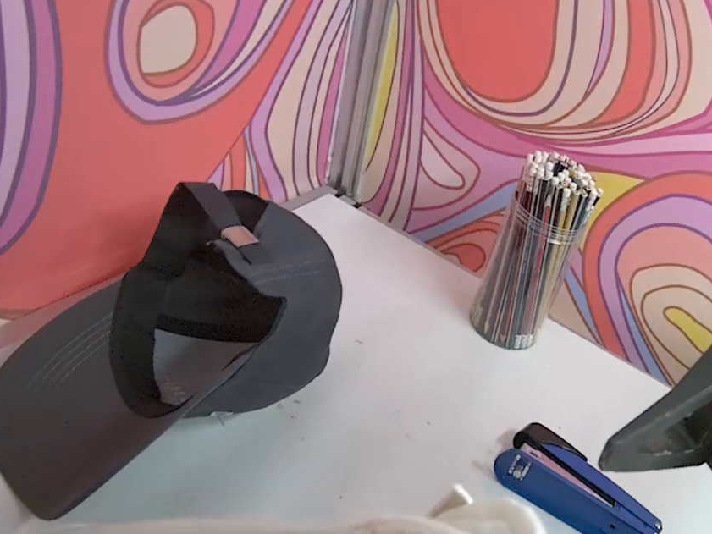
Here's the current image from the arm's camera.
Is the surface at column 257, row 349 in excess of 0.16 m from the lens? Yes.
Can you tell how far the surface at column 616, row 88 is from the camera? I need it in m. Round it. ~0.61 m.
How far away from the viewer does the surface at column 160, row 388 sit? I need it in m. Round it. ~0.49 m.
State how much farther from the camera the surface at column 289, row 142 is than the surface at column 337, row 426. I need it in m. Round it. ~0.27 m.
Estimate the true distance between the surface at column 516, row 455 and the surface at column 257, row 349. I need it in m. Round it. ~0.23 m.
